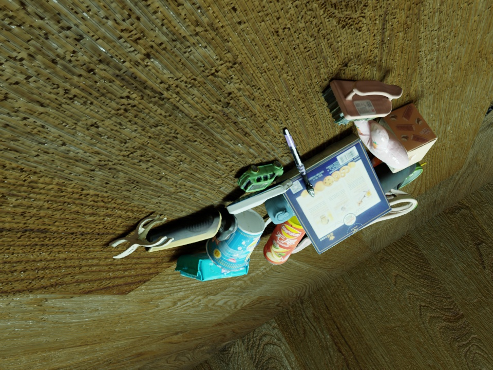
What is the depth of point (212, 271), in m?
0.982
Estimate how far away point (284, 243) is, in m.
1.093
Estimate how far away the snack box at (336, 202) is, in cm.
93.9
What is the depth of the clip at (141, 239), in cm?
76.9
